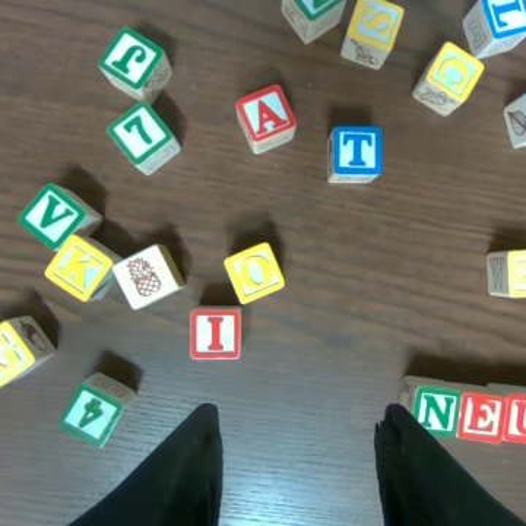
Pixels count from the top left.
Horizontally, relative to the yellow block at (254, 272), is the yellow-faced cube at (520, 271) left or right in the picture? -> right
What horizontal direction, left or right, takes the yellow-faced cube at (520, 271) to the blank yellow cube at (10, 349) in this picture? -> left
